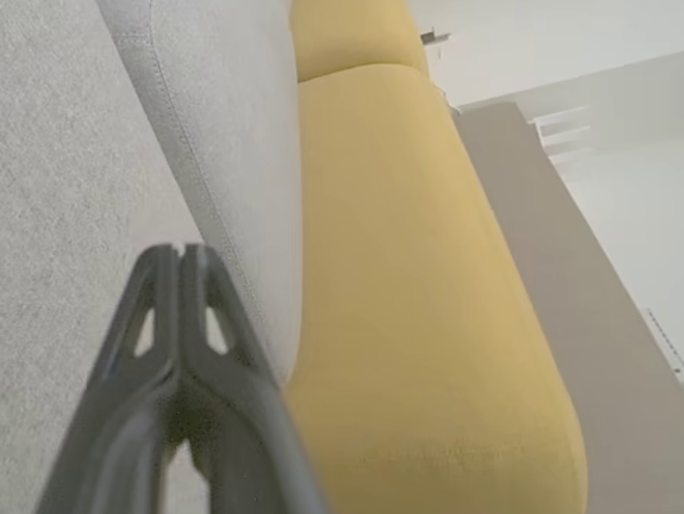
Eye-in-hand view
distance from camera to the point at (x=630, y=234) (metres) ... 1.876
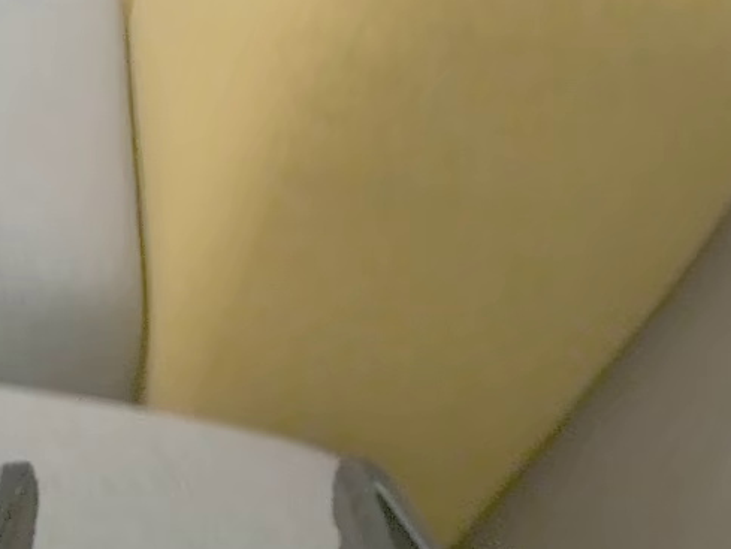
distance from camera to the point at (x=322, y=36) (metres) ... 0.441
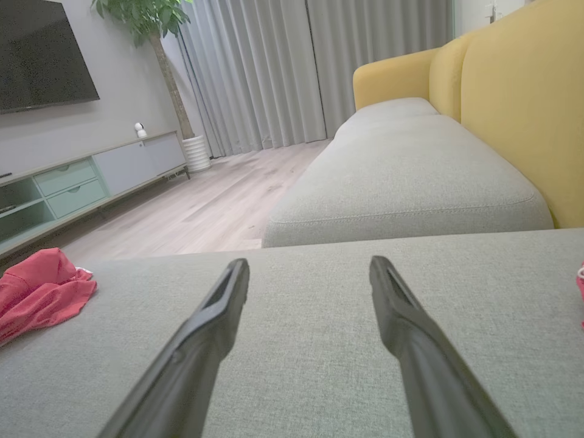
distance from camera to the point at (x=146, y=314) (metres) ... 0.334
